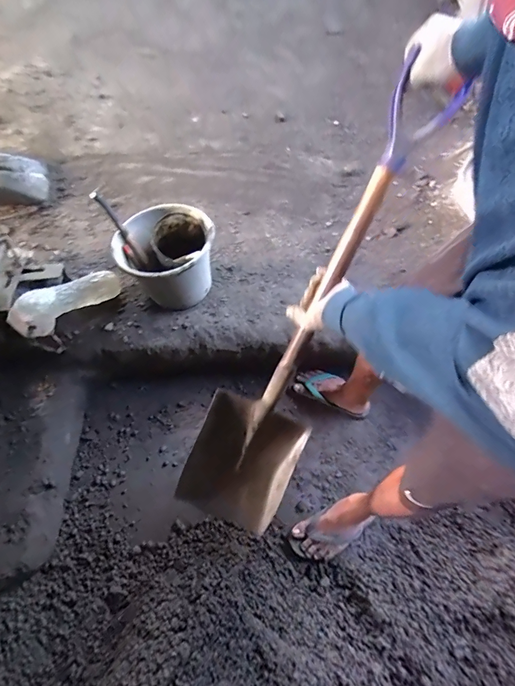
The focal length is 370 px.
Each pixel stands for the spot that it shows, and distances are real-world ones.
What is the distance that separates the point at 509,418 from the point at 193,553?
0.95 metres

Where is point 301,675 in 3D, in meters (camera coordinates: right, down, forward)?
(0.088, 0.672, 0.753)

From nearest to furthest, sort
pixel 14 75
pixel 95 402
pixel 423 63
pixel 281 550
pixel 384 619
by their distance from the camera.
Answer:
pixel 423 63
pixel 384 619
pixel 281 550
pixel 95 402
pixel 14 75

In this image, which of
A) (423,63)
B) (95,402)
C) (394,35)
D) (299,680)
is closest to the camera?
(423,63)

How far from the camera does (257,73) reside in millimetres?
1636

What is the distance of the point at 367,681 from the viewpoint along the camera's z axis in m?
0.77

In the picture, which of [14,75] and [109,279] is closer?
[109,279]

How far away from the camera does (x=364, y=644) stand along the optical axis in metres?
0.83

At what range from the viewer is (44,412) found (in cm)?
99.4

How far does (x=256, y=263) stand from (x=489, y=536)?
98.4 cm

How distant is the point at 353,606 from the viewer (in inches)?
35.39

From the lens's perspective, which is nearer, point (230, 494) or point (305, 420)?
point (230, 494)

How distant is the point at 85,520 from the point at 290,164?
4.427 ft

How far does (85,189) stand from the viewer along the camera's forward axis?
1.35 m

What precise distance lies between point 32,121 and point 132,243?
2.922 feet

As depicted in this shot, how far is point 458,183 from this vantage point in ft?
4.21

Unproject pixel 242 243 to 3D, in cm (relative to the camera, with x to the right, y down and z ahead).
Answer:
(-4.8, -32.7, 122.7)

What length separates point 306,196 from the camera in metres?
1.35

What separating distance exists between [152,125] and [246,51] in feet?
2.17

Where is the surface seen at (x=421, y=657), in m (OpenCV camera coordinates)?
(0.346, 0.665, 0.789)

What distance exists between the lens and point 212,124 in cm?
149.8

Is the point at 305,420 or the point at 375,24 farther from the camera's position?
the point at 375,24

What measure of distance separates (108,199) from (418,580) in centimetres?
147.3
